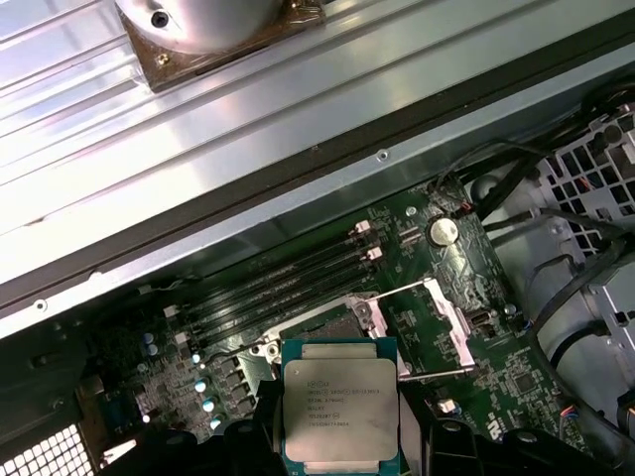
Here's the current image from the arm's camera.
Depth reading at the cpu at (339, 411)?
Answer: 145 millimetres or so.
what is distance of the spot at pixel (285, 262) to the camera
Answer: The spot at pixel (285, 262) sits about 290 millimetres away.
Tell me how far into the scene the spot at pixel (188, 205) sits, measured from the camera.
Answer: Estimated at 146 millimetres.
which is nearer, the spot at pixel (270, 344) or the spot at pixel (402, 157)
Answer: Going with the spot at pixel (402, 157).
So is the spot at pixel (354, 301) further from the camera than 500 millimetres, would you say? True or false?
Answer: false
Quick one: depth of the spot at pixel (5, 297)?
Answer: The depth is 144 millimetres.
